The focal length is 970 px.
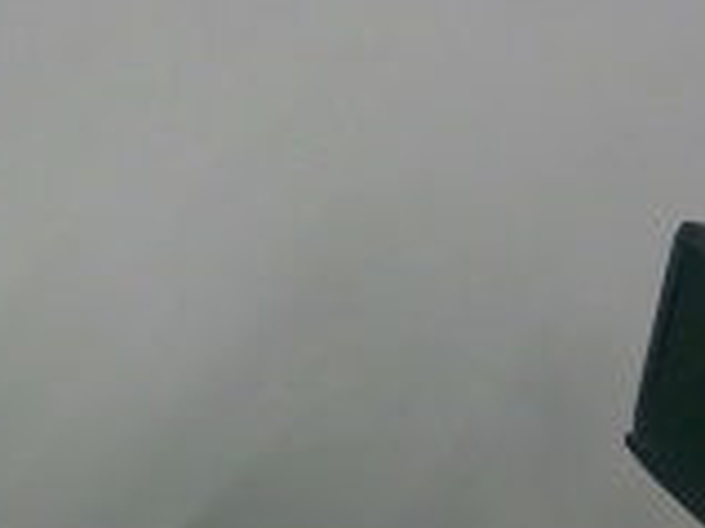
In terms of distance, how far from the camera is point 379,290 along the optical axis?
0.147m

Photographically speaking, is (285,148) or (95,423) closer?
(95,423)

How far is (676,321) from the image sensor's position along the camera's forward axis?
0.320 feet

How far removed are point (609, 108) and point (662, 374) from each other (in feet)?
0.244

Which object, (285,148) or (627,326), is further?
(285,148)

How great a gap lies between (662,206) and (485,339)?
0.035m

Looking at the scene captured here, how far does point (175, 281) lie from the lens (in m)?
0.149

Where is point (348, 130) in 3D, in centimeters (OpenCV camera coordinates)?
(-0.1, -2.2, 16.5)

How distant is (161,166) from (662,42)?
8.5 cm

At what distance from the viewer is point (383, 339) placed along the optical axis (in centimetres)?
14.2

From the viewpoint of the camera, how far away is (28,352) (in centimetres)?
14.3

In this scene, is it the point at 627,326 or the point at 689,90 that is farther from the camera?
the point at 689,90

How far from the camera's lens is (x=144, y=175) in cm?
16.2

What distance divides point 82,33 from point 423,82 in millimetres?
66

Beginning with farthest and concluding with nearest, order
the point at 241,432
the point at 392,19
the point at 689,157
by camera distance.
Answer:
the point at 392,19 → the point at 689,157 → the point at 241,432

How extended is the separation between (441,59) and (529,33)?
0.051ft

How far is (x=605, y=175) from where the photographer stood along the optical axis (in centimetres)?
15.7

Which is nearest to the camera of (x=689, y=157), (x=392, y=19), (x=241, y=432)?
(x=241, y=432)

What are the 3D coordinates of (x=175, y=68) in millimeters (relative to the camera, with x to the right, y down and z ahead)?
(-33, -36, 176)

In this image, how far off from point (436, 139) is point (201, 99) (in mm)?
42

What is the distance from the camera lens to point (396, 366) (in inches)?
5.50

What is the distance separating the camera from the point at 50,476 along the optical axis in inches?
5.16

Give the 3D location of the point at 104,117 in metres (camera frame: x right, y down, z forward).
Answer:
(-0.045, -0.026, 0.170)
